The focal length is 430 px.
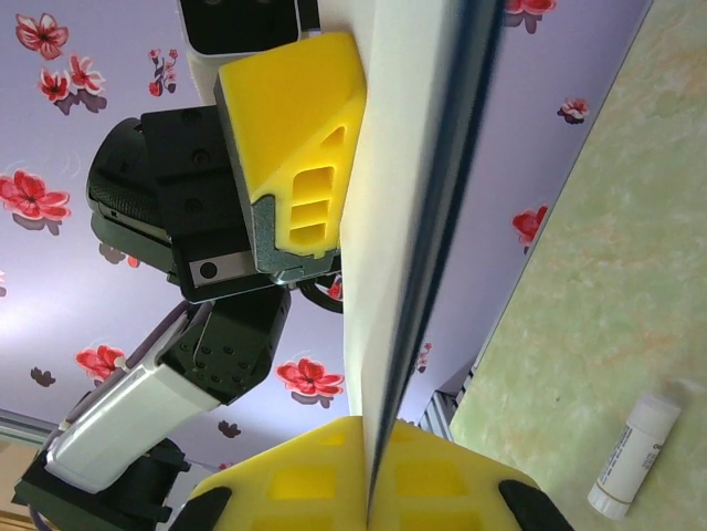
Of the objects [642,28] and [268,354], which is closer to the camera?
[268,354]

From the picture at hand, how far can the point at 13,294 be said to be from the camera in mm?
694

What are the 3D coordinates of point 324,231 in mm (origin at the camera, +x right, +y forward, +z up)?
(-9, 124, 10)

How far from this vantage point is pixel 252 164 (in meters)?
0.10

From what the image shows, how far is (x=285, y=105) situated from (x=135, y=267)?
68.4 cm

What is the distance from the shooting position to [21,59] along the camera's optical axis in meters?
0.60

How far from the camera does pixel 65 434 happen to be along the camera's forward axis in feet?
1.09

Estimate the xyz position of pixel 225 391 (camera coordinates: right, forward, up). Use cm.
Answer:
(-8.3, 27.1, -7.9)

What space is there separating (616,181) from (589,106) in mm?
229

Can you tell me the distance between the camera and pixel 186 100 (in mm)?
619

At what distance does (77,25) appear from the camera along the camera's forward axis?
1.933ft

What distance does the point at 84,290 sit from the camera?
2.277 feet

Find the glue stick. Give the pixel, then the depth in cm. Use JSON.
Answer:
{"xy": [635, 455], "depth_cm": 31.1}

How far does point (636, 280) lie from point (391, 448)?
40.4 centimetres

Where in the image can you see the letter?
[408, 166]

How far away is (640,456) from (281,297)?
0.28 metres

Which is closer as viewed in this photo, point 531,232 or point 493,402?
point 493,402

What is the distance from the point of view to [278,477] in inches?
2.76

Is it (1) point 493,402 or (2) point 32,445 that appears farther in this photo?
(2) point 32,445
